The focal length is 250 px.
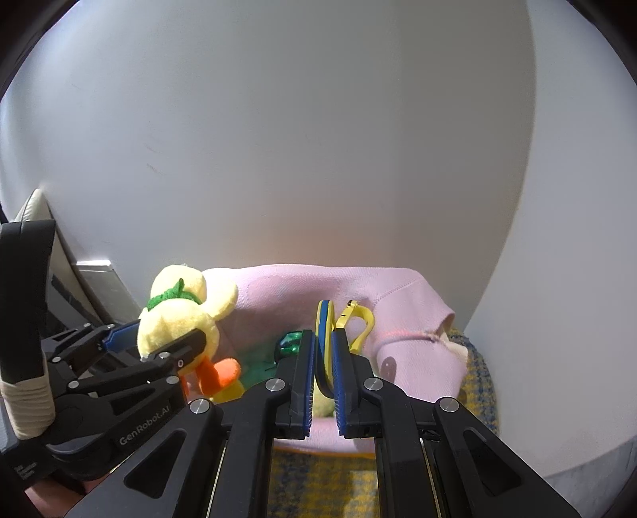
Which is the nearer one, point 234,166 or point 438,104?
point 438,104

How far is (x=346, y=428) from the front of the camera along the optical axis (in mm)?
64

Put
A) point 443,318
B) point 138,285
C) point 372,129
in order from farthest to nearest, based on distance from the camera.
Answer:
1. point 138,285
2. point 372,129
3. point 443,318

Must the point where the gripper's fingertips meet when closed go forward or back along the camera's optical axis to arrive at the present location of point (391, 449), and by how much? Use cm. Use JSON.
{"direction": "back", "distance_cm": 8.1}

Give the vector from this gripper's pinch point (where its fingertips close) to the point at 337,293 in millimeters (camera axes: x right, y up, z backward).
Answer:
(22, 10, -161)

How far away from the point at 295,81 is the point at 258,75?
4.8 centimetres

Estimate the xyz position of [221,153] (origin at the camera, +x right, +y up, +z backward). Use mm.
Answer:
(-135, 163, -292)

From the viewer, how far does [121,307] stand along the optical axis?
509 millimetres

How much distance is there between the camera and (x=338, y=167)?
0.970 ft

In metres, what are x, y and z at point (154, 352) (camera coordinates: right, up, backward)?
(-0.104, -0.052, -0.123)

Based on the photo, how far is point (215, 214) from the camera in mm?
350

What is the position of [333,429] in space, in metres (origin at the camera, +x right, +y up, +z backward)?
(0.011, -0.120, -0.156)

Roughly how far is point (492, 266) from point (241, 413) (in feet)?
1.425

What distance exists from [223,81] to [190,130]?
3.33 inches

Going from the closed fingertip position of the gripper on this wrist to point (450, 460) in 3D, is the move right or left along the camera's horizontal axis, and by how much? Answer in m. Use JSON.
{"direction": "right", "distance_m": 0.034}

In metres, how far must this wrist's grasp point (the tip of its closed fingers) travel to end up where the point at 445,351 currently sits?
0.137

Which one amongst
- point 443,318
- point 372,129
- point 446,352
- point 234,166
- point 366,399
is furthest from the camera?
point 234,166

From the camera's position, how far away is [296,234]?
363 millimetres

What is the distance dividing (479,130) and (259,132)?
28.7 centimetres

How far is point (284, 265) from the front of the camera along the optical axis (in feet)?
1.027

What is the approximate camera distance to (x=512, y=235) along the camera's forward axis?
294 mm

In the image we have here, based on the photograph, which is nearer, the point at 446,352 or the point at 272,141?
the point at 446,352

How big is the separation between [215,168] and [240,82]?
0.131 meters

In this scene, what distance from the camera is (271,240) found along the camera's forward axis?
0.373m

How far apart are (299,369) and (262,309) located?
22.2cm

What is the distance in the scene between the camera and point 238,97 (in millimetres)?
244

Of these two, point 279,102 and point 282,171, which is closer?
point 279,102
